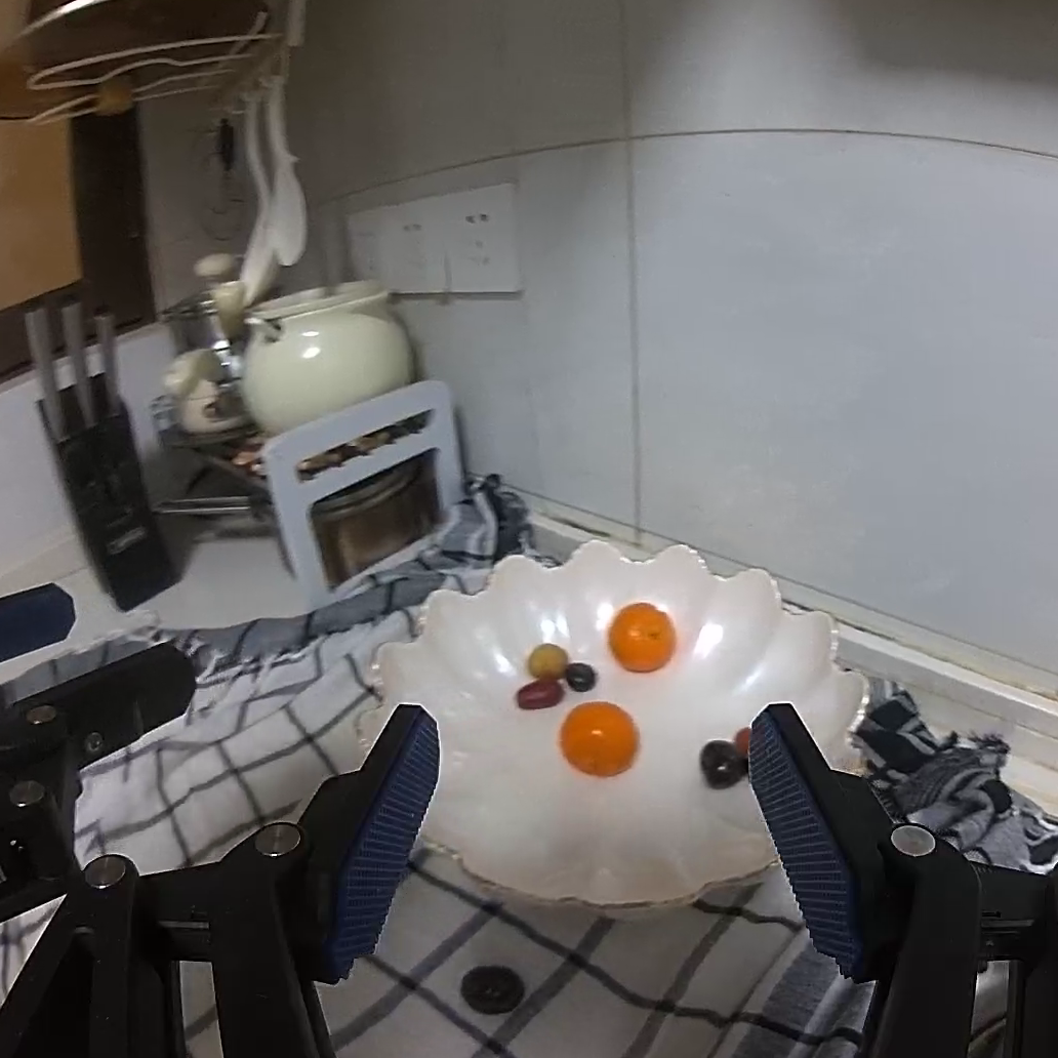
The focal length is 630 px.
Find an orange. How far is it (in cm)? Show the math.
Location: (638, 637)
Endpoints: (641, 603), (641, 672)
Apparent size = 672 - 603 = 69 px
Physical size ≈ 4.6 cm
Depth = focal length × physical size / apparent size = 630 × 4.6 / 69 = 42.0 cm
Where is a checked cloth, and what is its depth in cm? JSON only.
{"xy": [695, 1034], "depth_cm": 21.7}
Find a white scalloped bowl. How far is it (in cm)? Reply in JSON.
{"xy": [541, 831], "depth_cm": 32.0}
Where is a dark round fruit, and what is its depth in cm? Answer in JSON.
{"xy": [490, 988], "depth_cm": 22.7}
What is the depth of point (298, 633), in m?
0.46
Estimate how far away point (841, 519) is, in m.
0.38
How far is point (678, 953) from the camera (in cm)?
25.6
